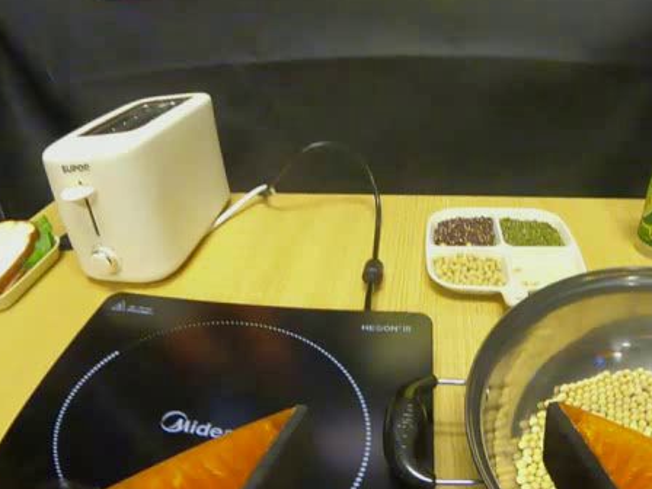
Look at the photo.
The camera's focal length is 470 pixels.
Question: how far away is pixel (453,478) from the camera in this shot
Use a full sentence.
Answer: Measured from the camera, pixel (453,478) is 0.232m away.

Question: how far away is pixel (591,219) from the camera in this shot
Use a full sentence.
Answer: Measured from the camera, pixel (591,219) is 0.482m away.

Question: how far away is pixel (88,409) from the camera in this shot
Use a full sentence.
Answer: Measured from the camera, pixel (88,409) is 0.255m away.

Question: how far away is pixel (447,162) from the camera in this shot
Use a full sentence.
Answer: Measured from the camera, pixel (447,162) is 0.647m away.

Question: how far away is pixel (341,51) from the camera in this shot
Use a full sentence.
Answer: Measured from the camera, pixel (341,51) is 0.592m away.

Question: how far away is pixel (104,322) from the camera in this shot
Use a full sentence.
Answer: Measured from the camera, pixel (104,322) is 0.335m away.

